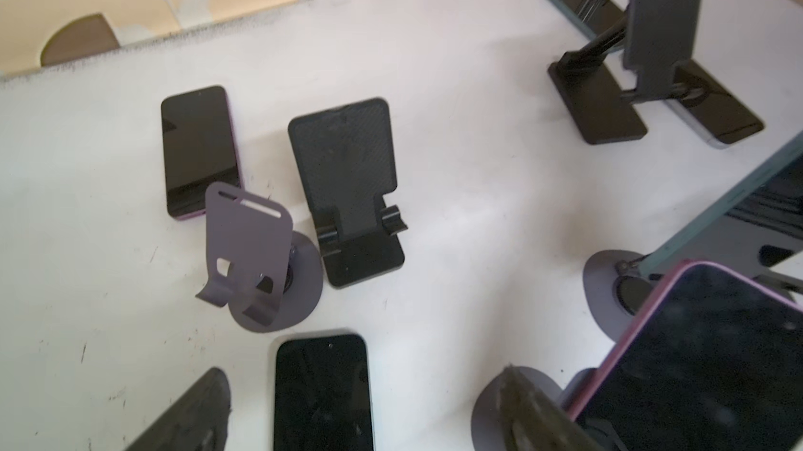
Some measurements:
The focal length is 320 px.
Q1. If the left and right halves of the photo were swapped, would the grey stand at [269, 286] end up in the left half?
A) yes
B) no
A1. B) no

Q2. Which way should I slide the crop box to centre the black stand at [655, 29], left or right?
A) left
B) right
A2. B) right

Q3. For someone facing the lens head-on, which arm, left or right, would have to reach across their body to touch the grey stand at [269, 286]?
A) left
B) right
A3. A) left

